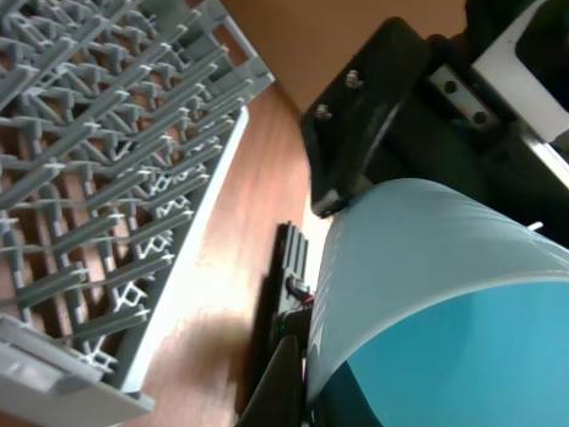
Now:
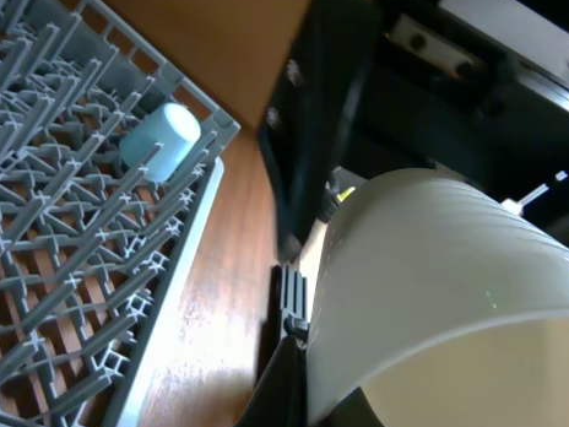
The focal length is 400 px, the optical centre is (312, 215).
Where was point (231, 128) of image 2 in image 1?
[264, 78]
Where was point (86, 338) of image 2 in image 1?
[111, 269]
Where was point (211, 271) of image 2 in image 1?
[224, 220]
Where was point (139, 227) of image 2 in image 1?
[165, 165]
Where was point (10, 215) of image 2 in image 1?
[49, 134]
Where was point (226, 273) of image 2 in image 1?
[237, 223]
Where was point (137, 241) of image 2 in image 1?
[163, 179]
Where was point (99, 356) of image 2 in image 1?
[122, 289]
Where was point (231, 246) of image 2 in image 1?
[245, 197]
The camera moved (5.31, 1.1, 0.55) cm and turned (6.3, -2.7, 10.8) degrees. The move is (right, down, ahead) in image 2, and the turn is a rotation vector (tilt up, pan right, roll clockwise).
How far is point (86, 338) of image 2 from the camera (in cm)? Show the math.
Match in image 1: (111, 269)
Lens distortion: small
Corrected for the turn = (111, 269) rotated by (-6.3, 2.7, -10.8) degrees = (147, 348)
Disparity in x = 147 - 86 = 61 px
Pixels from centre = 147 - 312 = -165 px
Depth = (focal length · move right - pixels from centre · move ahead) / disparity = (400 · 5.31 - (-165) · 0.55) / 61 = (2124 - (-90.75)) / 61 = 2214.75 / 61 = 36.3 cm
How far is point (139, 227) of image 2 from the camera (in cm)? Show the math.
Match in image 1: (165, 165)
Lens distortion: small
Corrected for the turn = (165, 165) rotated by (-6.3, 2.7, -10.8) degrees = (184, 235)
Disparity in x = 184 - 139 = 45 px
Pixels from centre = 184 - 312 = -128 px
Depth = (focal length · move right - pixels from centre · move ahead) / disparity = (400 · 5.31 - (-128) · 0.55) / 45 = (2124 - (-70.4)) / 45 = 2194.4 / 45 = 48.8 cm
